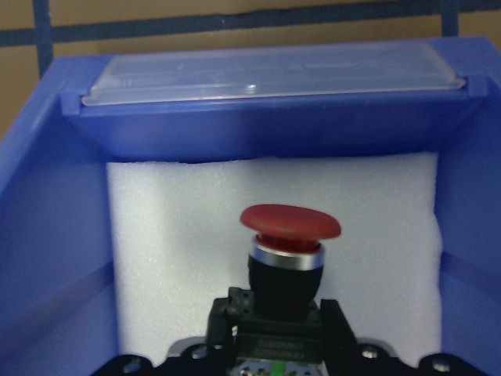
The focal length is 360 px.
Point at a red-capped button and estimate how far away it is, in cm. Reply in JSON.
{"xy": [293, 229], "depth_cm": 13.0}
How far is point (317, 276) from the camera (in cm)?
13.1
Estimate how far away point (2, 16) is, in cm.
21.6
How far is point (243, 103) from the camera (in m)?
0.15
